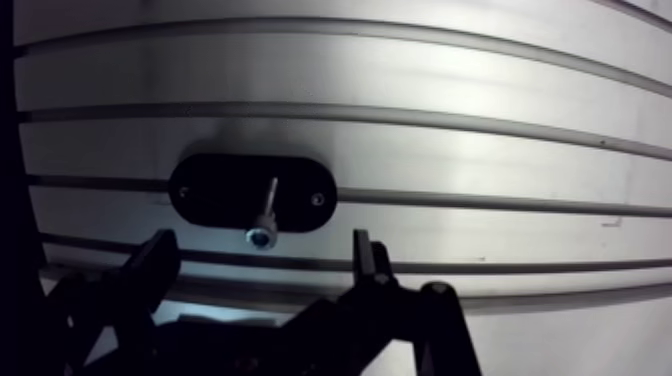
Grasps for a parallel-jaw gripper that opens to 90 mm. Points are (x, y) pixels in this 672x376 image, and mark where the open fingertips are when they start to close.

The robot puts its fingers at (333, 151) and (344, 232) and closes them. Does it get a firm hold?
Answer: No

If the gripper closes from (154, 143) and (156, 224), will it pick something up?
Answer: No

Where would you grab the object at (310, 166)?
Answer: [[260, 152], [260, 258]]

